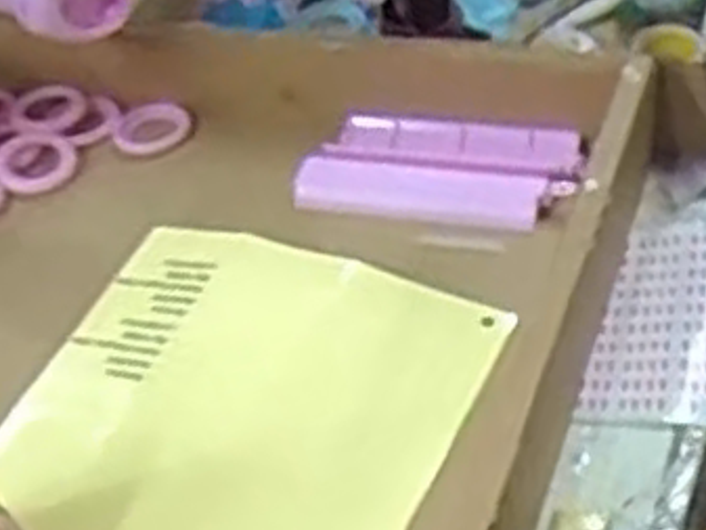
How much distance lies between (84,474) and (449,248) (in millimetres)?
177

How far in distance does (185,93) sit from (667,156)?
0.230m

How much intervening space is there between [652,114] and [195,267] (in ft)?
0.668

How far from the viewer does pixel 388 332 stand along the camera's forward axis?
0.552 meters

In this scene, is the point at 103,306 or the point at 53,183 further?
the point at 53,183

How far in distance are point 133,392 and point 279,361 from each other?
58 millimetres

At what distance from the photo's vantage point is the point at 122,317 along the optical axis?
56.7 cm

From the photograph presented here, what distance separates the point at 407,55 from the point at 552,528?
246 mm

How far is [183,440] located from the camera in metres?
0.525

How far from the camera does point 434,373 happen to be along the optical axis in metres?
0.543

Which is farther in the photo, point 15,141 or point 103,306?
point 15,141

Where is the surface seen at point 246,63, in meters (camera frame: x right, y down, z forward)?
(-0.049, -0.094, 0.654)

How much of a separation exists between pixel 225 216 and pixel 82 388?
104 mm

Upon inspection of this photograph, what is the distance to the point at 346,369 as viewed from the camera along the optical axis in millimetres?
544

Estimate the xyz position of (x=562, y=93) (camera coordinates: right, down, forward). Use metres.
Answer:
(0.093, -0.077, 0.604)

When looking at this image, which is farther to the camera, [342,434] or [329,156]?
[329,156]

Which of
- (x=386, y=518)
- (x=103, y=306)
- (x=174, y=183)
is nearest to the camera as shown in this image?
(x=386, y=518)

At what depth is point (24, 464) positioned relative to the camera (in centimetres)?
50.5

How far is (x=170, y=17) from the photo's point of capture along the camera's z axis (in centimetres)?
69.5

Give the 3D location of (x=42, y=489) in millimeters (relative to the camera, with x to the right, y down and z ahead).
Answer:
(-112, 82, 503)

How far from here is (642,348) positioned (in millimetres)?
526

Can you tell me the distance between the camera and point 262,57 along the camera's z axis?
648 mm

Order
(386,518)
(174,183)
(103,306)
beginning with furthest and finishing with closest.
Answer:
(174,183) > (103,306) > (386,518)
